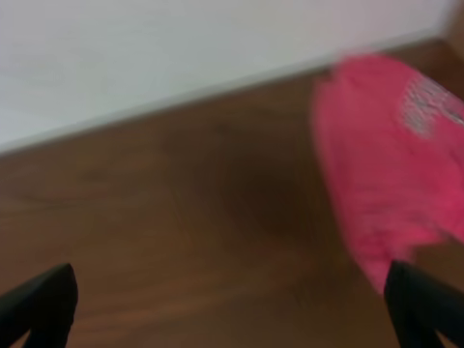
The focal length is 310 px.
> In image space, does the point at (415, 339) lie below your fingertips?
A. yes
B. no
A.
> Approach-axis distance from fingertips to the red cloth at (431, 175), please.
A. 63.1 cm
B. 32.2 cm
B.
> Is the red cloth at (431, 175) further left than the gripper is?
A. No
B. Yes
A.
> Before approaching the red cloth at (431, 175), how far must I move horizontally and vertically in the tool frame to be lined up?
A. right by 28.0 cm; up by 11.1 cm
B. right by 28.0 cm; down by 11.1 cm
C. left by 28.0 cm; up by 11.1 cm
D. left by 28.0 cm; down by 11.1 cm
B.
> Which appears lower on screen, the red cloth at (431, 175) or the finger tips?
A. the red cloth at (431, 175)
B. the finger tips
B.
